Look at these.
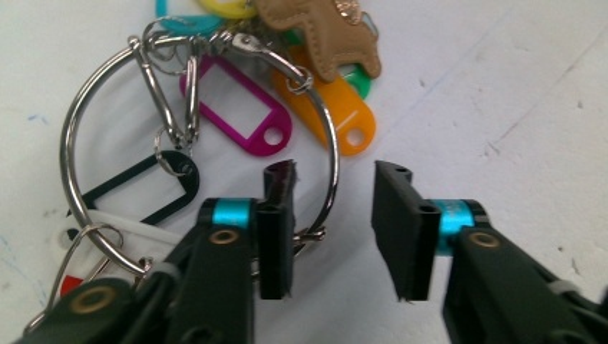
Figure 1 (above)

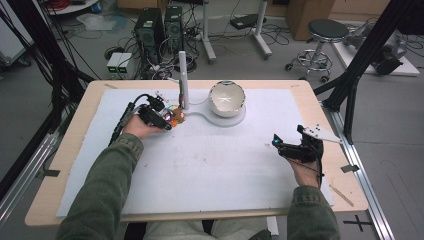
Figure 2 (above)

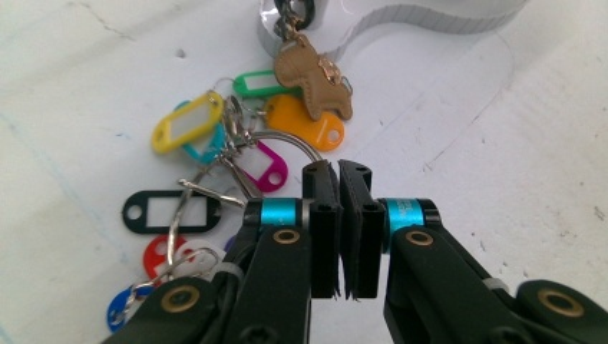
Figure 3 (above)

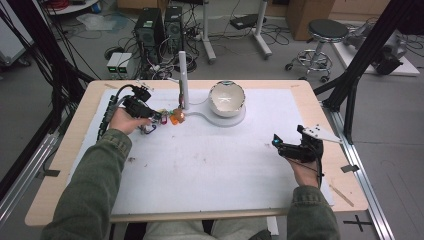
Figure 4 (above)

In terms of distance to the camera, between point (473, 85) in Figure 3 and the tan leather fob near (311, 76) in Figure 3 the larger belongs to point (473, 85) in Figure 3.
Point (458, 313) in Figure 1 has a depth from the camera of 6 cm.
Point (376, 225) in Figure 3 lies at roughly 8 cm from the camera.
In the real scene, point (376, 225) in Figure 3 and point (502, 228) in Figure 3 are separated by 15 cm, point to point.
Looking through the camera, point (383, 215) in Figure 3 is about 8 cm away.
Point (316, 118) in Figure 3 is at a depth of 17 cm.
